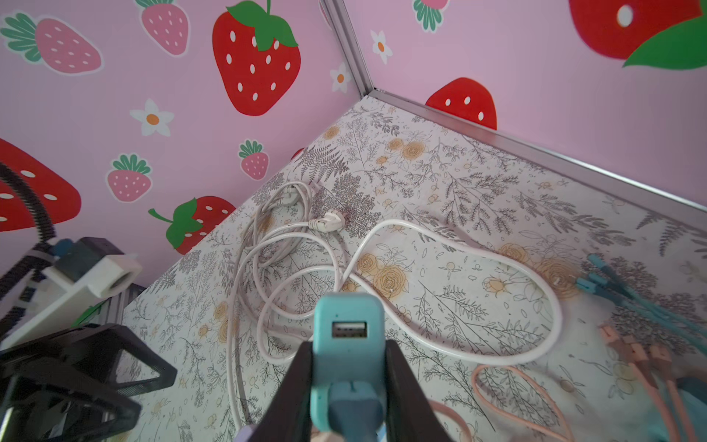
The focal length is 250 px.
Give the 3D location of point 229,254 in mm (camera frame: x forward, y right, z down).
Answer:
(487, -236, 72)

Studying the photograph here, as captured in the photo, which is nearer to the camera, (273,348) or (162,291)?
(273,348)

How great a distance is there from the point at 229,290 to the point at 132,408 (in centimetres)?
24.5

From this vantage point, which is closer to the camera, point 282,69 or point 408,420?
point 408,420

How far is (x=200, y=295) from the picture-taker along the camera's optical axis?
458 mm

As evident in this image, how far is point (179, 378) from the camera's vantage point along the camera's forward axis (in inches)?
14.86

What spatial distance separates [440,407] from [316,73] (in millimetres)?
606

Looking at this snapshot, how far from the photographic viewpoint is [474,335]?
251mm

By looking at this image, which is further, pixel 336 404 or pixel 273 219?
pixel 273 219

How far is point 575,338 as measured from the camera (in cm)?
21.9

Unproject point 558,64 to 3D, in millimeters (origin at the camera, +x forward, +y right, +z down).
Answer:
(271, 229, -155)

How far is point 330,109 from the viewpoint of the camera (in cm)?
63.2

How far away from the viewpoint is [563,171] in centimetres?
30.0

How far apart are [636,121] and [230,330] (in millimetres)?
542

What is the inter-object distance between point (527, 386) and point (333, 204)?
13.02 inches

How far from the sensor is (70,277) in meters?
0.21

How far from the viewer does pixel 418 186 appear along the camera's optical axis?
1.247 feet
